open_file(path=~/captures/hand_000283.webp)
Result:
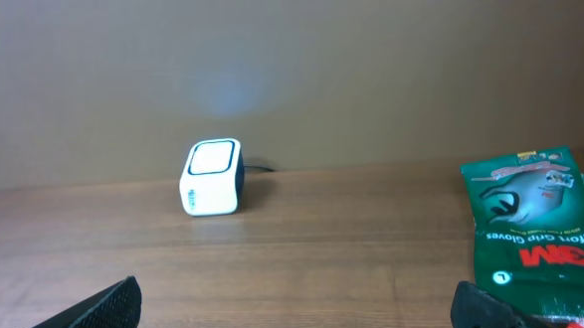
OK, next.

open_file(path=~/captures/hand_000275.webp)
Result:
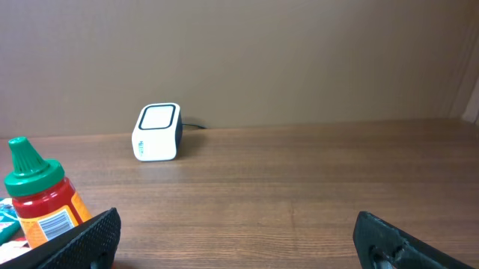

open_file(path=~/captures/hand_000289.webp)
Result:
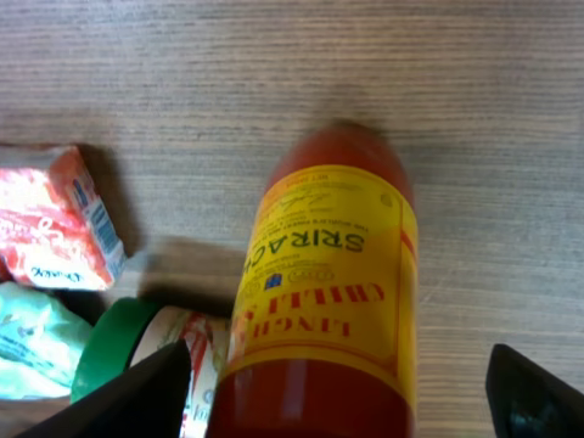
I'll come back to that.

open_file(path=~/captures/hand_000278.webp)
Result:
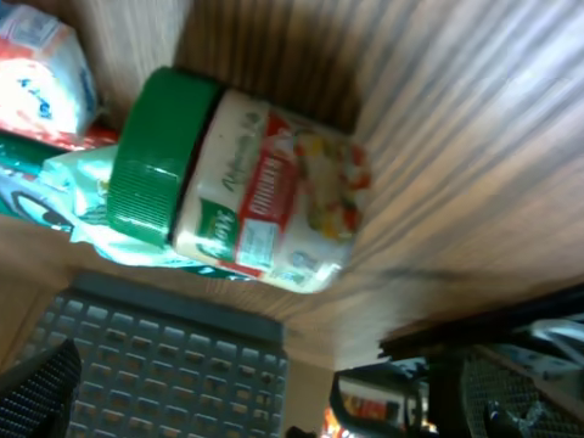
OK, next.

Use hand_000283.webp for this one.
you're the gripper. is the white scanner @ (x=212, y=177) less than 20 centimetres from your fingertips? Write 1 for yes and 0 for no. 0
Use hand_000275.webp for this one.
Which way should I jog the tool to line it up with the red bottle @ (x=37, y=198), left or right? left
